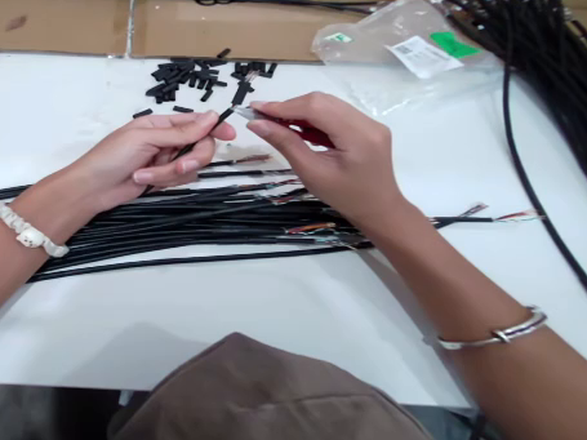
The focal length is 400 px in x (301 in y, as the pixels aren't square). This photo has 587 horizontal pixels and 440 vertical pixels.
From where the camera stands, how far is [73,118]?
0.320 metres

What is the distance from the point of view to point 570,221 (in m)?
0.439

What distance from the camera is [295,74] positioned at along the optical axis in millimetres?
435

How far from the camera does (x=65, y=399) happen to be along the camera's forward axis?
1.307 feet

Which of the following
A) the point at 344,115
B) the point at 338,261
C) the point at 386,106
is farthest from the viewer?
the point at 386,106

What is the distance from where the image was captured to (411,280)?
0.317 meters

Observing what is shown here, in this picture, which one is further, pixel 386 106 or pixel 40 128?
pixel 386 106

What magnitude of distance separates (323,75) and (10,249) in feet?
1.251

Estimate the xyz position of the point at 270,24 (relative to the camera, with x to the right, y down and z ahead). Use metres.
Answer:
(-0.015, -0.308, 0.461)

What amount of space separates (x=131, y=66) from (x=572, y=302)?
1.428 feet

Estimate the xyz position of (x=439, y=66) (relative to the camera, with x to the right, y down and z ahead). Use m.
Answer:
(0.152, -0.216, 0.472)

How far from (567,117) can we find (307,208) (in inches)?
12.64

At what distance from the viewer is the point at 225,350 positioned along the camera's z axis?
8.92 inches

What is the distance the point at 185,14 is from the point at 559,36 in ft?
1.322

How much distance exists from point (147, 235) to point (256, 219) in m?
0.083

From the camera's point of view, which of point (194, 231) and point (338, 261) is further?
point (338, 261)

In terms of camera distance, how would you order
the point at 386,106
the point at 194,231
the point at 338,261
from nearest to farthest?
1. the point at 194,231
2. the point at 338,261
3. the point at 386,106

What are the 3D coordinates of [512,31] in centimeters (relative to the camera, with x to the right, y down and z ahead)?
(23.6, -27.7, 50.8)

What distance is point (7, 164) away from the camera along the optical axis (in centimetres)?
27.4

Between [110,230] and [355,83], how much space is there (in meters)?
0.327

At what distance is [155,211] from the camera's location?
0.958 feet

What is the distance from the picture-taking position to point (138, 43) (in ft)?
1.270
